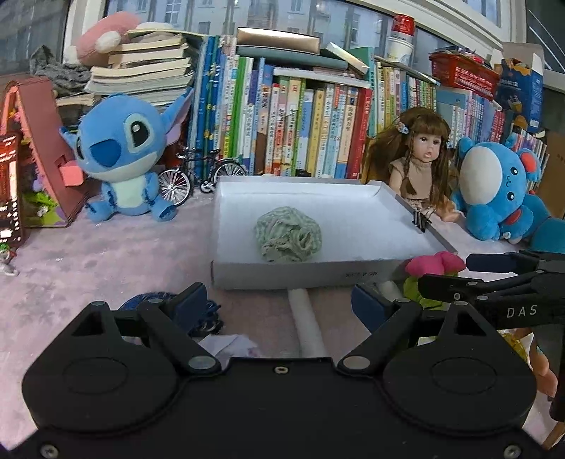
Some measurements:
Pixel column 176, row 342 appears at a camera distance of 67mm.
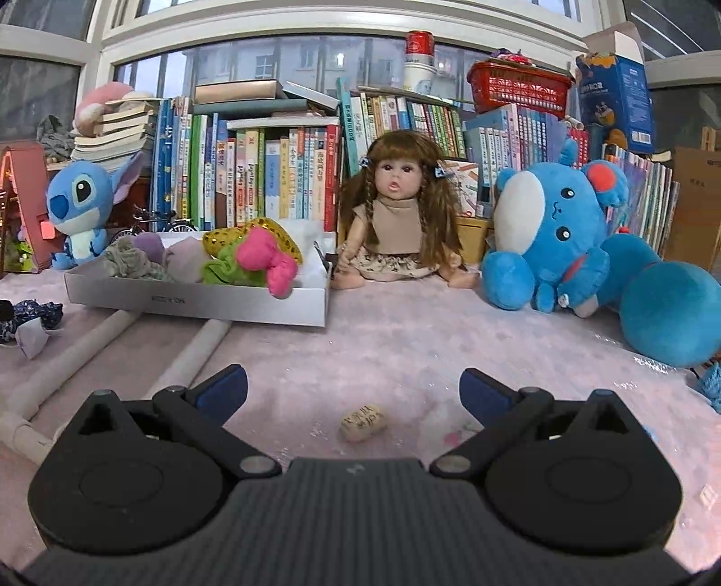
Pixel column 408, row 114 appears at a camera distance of 561mm.
